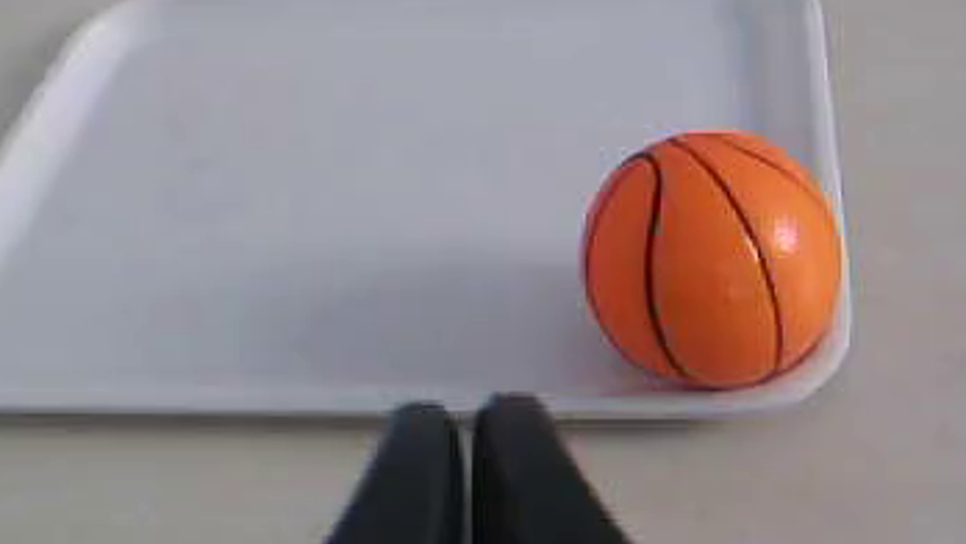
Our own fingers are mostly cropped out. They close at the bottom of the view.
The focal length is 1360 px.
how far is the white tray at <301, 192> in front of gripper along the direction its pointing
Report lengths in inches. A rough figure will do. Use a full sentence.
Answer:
In the gripper's forward direction, the gap from the tips to the white tray at <301, 192> measures 11 in.
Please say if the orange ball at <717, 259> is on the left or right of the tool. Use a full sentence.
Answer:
To reach the orange ball at <717, 259>, the hand has to go right.
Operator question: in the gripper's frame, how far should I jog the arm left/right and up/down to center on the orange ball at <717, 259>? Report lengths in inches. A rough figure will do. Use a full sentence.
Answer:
The in-plane displacement from the gripper axis to the orange ball at <717, 259> amounts to 2 in to the right and 2 in down.
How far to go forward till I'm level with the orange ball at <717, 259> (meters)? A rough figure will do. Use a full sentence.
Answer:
Moving straight along its axis, the tool tip reaches the level of the orange ball at <717, 259> after 0.17 m.
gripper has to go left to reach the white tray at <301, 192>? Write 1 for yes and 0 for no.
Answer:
1
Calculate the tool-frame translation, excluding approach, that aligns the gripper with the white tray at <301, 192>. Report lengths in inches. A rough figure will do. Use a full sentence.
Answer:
In the tool frame, pointing the fingers straight at the white tray at <301, 192> calls for a shift of 2 in to the left and 4 in down.
